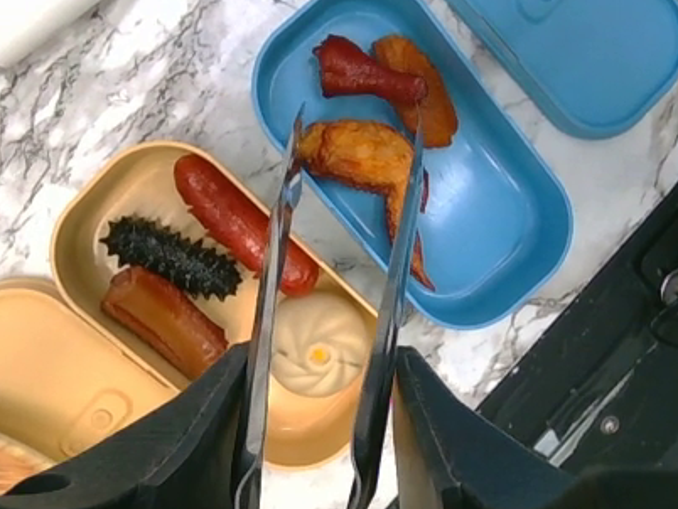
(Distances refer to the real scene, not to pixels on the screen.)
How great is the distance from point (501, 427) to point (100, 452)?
363 millimetres

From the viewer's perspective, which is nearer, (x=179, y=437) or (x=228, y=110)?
(x=179, y=437)

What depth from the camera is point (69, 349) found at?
36.4 centimetres

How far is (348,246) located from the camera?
0.383 m

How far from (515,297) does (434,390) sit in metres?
0.262

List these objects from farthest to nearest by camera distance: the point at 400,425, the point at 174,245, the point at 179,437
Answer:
the point at 174,245
the point at 400,425
the point at 179,437

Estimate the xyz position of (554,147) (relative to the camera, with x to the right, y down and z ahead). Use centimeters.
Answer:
(12.8, -6.4, 39.2)

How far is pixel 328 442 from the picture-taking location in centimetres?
36.8

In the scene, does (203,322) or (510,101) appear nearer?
(203,322)

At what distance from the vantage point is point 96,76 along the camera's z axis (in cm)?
35.4

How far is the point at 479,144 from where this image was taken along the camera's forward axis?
0.379 meters

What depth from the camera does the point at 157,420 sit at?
98 millimetres

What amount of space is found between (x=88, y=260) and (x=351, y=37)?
0.185 meters

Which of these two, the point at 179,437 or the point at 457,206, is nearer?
the point at 179,437

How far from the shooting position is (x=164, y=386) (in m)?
0.372

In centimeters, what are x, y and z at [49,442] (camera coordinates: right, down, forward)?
(-16.1, 10.5, 36.7)

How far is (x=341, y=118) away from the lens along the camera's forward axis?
35.7 cm

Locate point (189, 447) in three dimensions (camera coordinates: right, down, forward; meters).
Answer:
(-0.020, 0.026, 0.088)

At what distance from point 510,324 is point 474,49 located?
16.4 centimetres

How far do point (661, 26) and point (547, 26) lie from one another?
71 millimetres

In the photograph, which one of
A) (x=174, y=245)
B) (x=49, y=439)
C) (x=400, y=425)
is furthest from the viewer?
(x=49, y=439)

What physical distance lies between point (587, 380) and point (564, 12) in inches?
8.78

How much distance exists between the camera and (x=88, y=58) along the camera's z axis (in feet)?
1.156
